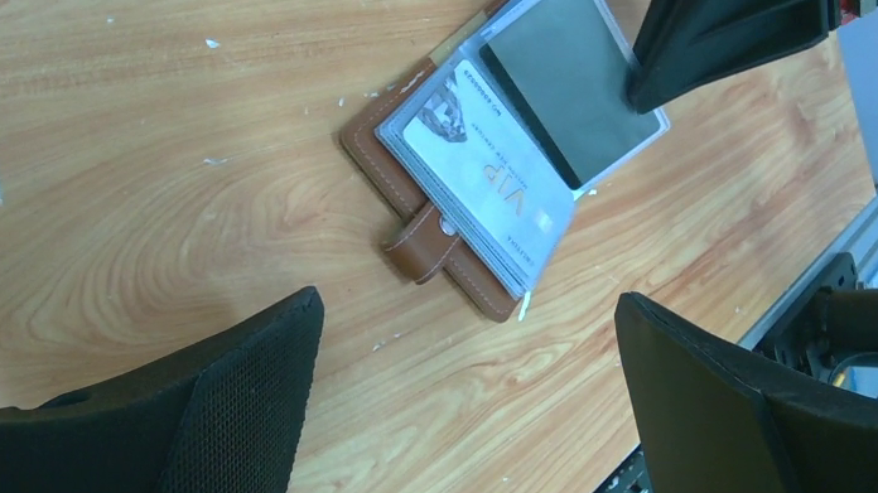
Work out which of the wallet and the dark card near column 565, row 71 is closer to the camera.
The wallet
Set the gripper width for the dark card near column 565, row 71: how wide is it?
~5.6 cm
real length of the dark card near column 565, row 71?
~8.4 cm
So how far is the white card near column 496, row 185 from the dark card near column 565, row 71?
~6.2 cm
